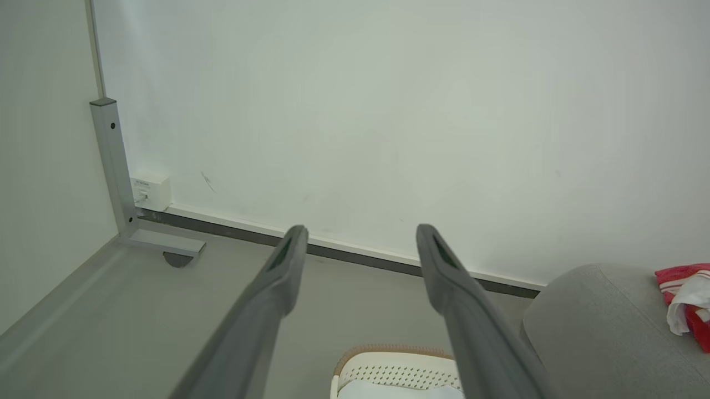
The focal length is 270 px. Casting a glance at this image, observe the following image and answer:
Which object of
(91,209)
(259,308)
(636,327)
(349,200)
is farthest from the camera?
(349,200)

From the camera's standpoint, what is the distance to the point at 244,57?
57.3 centimetres

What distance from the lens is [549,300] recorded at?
607 mm

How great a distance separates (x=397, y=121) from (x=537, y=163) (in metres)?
0.379

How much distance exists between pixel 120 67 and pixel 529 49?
899 millimetres

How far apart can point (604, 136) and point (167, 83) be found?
1.047 meters

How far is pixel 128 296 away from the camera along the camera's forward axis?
0.584 m

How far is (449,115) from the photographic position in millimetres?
628

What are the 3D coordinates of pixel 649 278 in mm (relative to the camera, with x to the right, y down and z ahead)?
(578, 133, 503)

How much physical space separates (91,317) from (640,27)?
1286mm

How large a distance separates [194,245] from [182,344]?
22.8 centimetres

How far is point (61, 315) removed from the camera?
506mm

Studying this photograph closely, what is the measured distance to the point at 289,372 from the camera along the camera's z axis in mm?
540

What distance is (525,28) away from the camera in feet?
1.756

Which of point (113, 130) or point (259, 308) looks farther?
point (113, 130)

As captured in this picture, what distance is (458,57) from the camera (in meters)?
0.567

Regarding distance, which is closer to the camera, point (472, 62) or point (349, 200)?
point (472, 62)

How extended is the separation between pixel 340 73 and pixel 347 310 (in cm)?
57.5

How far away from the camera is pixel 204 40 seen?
55.7 cm

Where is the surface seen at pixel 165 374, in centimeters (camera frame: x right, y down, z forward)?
(-35.2, 30.2, 48.0)

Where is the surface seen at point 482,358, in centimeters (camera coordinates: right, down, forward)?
(2.8, 3.3, 5.9)

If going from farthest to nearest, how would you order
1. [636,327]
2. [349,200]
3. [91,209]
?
[349,200], [91,209], [636,327]
